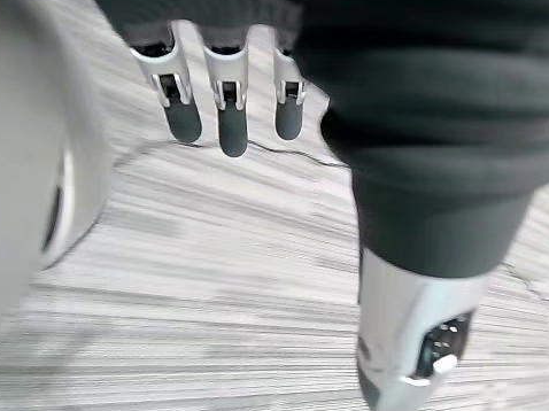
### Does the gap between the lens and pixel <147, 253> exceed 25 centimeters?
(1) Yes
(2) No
(1)

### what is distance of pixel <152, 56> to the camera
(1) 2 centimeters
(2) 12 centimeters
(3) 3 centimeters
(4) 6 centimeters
(2)

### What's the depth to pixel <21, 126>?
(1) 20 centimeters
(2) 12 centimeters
(1)

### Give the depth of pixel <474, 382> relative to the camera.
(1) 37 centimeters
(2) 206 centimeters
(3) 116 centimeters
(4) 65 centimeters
(3)

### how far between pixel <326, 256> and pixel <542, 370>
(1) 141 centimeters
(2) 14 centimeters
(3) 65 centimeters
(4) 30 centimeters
(1)

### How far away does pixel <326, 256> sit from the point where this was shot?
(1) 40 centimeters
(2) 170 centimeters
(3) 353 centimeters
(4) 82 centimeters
(4)

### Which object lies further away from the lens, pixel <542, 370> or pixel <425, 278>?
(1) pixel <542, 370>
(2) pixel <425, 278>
(1)

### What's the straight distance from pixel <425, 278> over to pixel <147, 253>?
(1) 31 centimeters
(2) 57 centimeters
(2)

